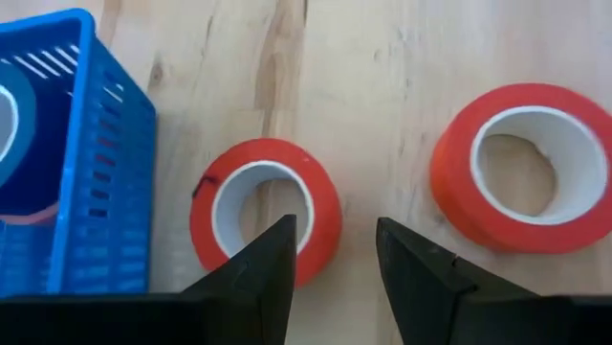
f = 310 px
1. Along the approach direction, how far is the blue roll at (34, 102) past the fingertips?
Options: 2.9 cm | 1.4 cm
2.9 cm
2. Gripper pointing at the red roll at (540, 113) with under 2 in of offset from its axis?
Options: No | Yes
No
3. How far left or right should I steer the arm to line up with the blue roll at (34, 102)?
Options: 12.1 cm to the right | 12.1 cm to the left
12.1 cm to the left
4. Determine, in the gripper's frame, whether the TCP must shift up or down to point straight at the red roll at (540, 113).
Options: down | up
up
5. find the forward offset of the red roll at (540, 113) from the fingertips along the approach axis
1.9 cm.
